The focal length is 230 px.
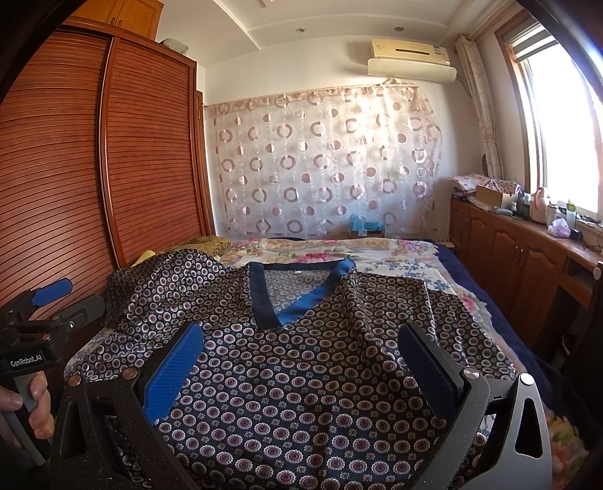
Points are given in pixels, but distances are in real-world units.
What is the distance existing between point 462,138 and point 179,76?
235.5 centimetres

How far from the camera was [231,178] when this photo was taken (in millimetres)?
2238

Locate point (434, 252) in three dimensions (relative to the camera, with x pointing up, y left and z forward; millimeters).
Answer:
(32, -800, 1279)

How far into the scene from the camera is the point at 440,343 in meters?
0.248

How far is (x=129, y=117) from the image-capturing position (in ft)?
2.317

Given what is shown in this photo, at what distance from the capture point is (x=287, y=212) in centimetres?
225.7

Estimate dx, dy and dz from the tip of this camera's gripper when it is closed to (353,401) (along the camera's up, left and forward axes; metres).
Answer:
(-0.106, -0.049, 0.069)

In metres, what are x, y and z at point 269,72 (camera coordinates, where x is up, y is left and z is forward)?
(1.831, 0.330, 1.782)

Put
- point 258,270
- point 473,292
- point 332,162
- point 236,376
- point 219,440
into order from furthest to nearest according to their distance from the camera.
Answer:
point 332,162, point 473,292, point 258,270, point 236,376, point 219,440

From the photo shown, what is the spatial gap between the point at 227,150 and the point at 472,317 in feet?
7.973

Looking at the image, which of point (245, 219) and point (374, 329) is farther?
point (245, 219)

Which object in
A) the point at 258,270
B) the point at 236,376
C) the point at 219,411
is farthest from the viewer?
the point at 258,270

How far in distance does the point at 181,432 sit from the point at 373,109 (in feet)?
7.612

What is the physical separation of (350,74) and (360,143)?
724 mm

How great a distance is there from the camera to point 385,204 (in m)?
2.027

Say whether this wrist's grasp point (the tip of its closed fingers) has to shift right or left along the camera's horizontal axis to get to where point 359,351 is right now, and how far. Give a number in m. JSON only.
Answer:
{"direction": "right", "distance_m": 0.068}

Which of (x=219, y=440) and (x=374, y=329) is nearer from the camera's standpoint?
(x=219, y=440)

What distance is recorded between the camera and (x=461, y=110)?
60.17 inches

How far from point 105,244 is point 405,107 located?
2.379 metres

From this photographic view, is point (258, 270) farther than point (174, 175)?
No

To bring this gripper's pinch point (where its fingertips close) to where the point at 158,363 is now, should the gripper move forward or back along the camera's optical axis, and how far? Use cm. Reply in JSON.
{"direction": "back", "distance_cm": 5.6}

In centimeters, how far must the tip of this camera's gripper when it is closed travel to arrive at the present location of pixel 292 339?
19.6

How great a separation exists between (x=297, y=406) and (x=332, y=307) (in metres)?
0.201

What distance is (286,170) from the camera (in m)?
2.118

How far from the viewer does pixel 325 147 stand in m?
1.979

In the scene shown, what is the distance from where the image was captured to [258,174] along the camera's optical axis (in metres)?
2.175

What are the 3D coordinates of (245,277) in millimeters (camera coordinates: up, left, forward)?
(-44, 127, 509)
